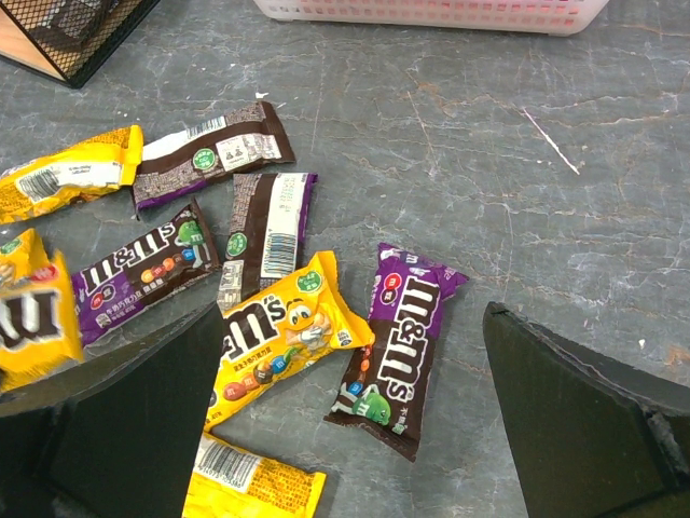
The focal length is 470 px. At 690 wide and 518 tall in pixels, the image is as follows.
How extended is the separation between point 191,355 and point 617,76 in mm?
376

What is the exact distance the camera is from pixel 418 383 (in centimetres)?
25.7

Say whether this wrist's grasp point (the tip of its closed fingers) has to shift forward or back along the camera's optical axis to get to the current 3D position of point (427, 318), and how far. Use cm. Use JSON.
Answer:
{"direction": "forward", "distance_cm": 11.9}

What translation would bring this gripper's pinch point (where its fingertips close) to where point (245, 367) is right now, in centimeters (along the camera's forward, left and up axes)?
(12.4, 6.0, -4.6)

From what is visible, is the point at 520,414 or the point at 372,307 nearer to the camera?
the point at 520,414

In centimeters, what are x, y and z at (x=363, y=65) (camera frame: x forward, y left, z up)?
(38.6, -1.6, 16.1)

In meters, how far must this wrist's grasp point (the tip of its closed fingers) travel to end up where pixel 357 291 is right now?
0.159

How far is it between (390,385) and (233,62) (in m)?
0.310

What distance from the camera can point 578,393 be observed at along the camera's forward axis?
85 mm

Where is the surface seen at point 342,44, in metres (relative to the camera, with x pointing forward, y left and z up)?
(0.399, 0.002, 0.183)

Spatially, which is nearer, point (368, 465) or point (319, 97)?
point (368, 465)

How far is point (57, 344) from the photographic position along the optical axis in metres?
0.211

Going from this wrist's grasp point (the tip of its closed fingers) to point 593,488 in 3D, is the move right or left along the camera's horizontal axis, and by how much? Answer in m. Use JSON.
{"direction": "right", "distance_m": 0.041}

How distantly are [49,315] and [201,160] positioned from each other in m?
0.164

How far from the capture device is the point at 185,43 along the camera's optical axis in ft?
1.393

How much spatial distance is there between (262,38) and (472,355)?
12.77 inches

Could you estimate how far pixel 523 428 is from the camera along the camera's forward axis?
0.113 m

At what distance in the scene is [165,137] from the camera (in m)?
0.363

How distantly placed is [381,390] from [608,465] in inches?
7.20

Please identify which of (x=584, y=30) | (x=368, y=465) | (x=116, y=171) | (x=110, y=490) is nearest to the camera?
(x=110, y=490)

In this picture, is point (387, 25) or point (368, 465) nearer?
point (368, 465)

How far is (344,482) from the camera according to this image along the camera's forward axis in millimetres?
264

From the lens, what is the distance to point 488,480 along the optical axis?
255mm

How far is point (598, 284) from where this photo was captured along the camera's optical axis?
0.289m

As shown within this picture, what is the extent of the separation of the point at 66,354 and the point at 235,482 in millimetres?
111

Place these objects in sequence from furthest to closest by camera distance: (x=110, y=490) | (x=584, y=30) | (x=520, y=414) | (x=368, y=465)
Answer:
1. (x=584, y=30)
2. (x=368, y=465)
3. (x=520, y=414)
4. (x=110, y=490)

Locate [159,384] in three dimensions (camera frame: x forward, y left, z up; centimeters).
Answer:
(10.2, 4.0, -2.7)
